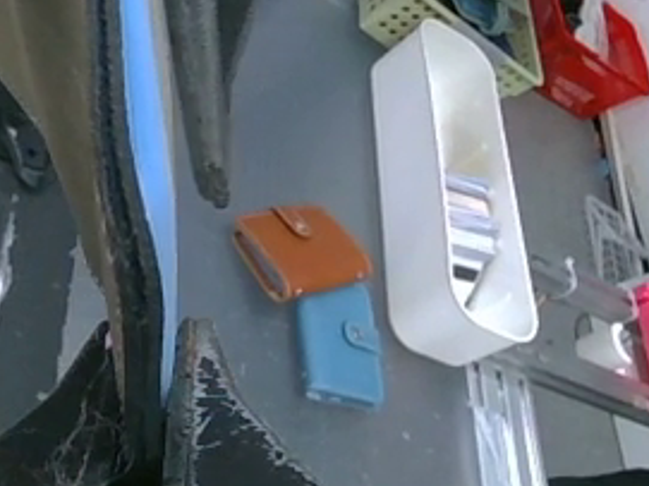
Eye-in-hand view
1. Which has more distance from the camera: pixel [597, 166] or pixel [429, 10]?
The farther one is pixel [597, 166].
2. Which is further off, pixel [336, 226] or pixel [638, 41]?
Pixel [638, 41], by depth.
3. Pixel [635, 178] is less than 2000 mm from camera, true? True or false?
False.
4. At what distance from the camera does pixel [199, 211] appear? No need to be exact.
720 mm from the camera.
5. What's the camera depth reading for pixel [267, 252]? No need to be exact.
Maybe 719 mm.
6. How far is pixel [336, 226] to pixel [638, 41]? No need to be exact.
Around 2879 mm.
